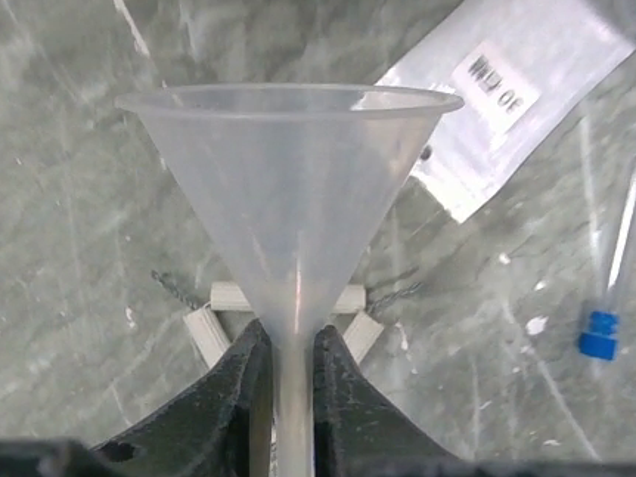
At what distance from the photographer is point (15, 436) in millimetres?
225

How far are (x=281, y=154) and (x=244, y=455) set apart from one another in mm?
58

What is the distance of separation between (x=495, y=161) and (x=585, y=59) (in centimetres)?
5.2

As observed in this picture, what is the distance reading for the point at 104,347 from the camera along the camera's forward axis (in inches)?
8.97

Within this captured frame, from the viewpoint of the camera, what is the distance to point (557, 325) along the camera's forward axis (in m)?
0.243

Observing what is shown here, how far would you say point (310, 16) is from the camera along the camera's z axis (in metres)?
0.233

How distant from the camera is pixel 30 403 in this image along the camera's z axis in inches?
8.89

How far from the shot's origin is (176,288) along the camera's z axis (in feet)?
0.754

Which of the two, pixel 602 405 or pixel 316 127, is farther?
pixel 602 405

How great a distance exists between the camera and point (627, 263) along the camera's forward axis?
245 mm

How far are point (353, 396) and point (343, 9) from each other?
0.569ft

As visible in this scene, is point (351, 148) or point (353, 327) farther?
point (353, 327)

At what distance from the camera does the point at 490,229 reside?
0.240 meters

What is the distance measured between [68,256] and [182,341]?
50 mm

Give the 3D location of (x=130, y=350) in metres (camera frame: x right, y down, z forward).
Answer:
(-0.067, 0.040, 0.229)

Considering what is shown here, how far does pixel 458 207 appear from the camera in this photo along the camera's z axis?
23.7 cm

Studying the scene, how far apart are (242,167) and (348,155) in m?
0.021

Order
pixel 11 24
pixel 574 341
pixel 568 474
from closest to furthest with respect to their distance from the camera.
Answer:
1. pixel 568 474
2. pixel 11 24
3. pixel 574 341

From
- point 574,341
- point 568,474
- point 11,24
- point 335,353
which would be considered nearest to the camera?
point 568,474

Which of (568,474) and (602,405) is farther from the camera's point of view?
(602,405)

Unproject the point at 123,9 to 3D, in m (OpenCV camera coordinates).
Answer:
(-0.068, -0.080, 0.227)

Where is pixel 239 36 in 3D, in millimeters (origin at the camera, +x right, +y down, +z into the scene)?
(-28, -72, 231)

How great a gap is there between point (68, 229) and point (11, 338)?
4.4cm
